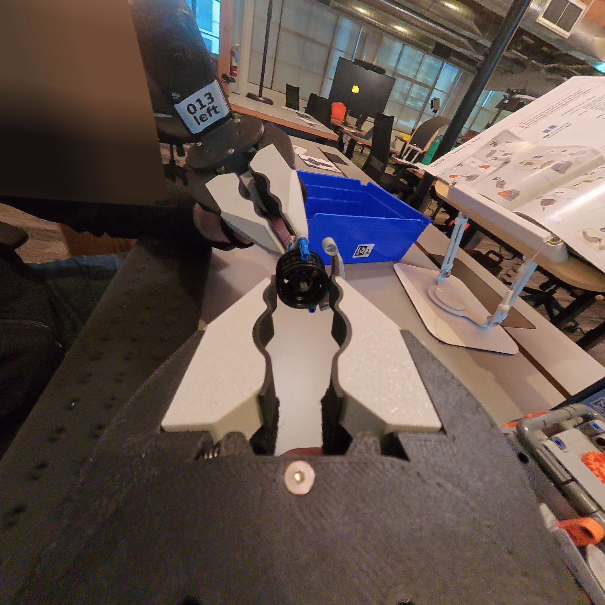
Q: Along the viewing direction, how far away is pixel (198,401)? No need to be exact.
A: 7 cm
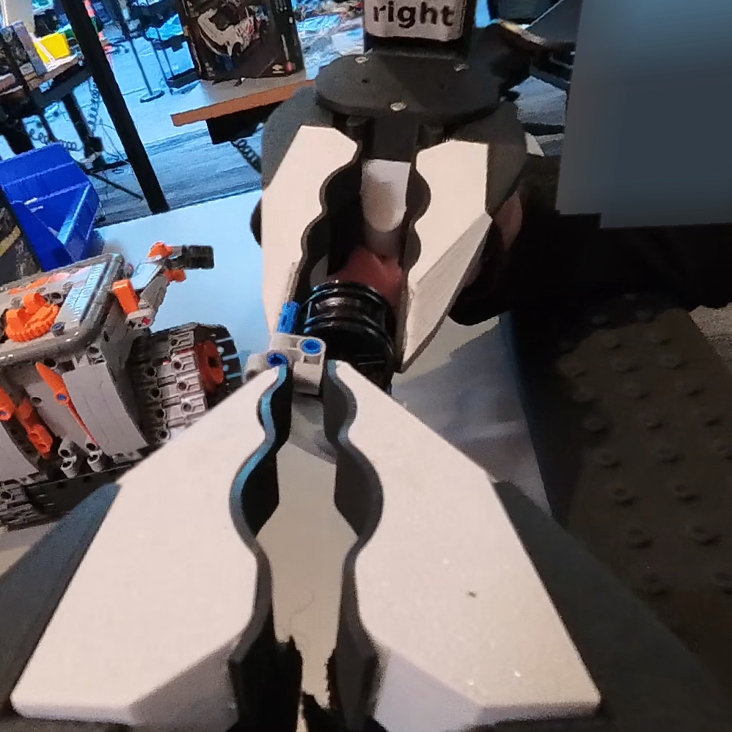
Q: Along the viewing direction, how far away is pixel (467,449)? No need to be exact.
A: 32 cm
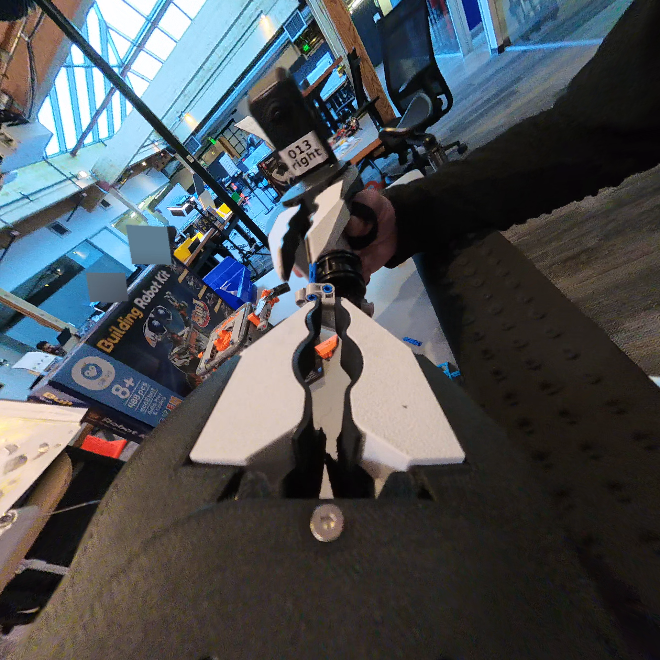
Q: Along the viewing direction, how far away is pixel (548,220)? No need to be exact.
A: 127 cm
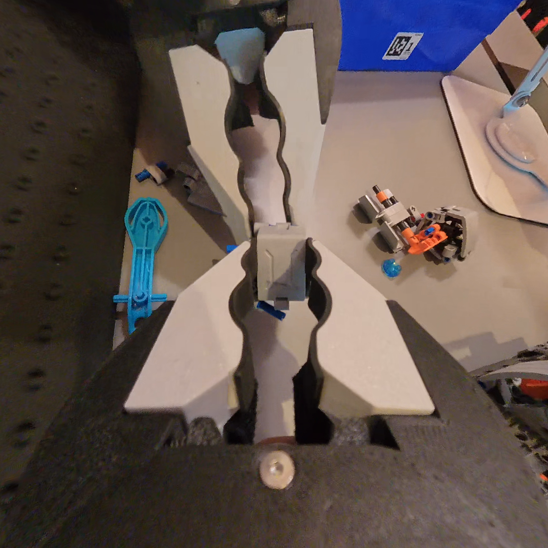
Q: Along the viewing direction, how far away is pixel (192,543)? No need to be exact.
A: 4 cm
